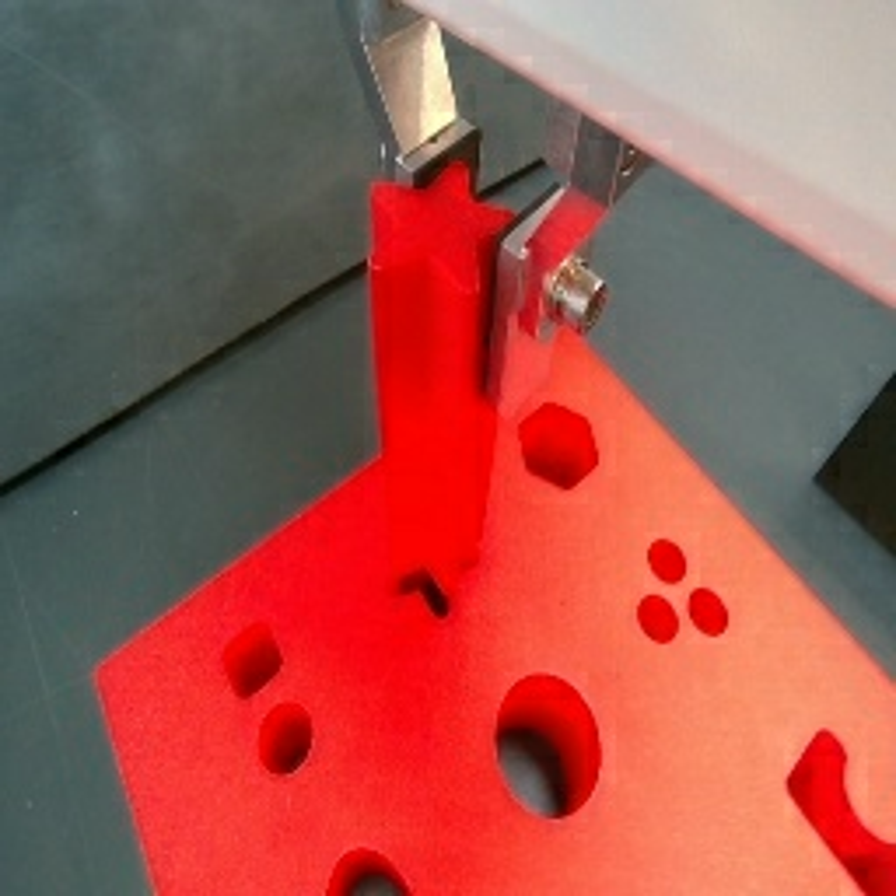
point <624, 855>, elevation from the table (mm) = 50
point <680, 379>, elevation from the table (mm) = 0
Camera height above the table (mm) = 240
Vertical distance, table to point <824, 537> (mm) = 0
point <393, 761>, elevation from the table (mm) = 49
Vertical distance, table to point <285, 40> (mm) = 90
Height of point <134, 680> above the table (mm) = 49
